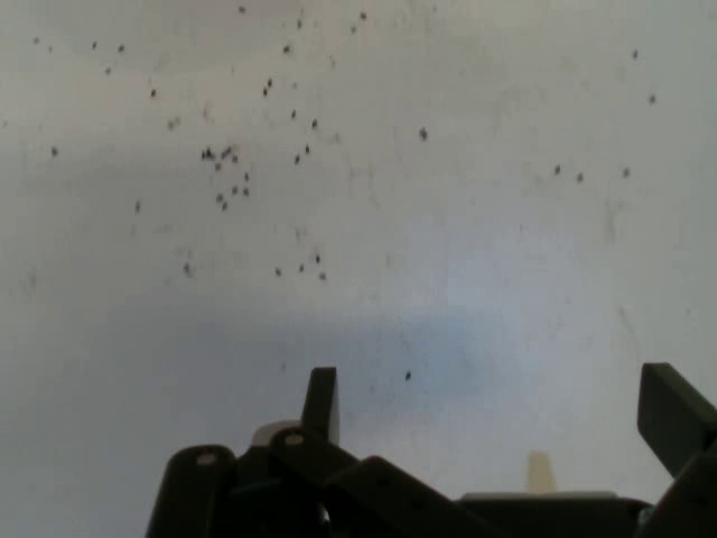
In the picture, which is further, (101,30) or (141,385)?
(101,30)

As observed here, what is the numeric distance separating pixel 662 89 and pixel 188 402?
24.8 centimetres

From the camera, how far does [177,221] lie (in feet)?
0.954

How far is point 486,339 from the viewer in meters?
0.270

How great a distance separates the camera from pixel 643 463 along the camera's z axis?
0.255 meters

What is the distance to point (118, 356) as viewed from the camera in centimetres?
27.3

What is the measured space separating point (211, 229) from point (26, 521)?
0.432 ft

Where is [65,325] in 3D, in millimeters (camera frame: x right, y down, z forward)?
(-119, 23, 277)

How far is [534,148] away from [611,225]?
47 millimetres

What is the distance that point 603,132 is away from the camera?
11.90 inches

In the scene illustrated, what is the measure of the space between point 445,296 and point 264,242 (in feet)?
0.259

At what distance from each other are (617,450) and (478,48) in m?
0.187

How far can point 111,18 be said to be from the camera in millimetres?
333

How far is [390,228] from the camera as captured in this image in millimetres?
287

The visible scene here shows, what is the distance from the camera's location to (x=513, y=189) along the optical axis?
292 millimetres

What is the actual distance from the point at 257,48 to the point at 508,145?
5.04 inches

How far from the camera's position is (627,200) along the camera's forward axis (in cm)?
29.0

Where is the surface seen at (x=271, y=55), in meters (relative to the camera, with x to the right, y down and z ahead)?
(-0.041, -0.101, 0.321)

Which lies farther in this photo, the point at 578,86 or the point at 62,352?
the point at 578,86

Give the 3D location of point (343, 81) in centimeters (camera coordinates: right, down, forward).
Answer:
(-0.7, -8.7, 31.5)
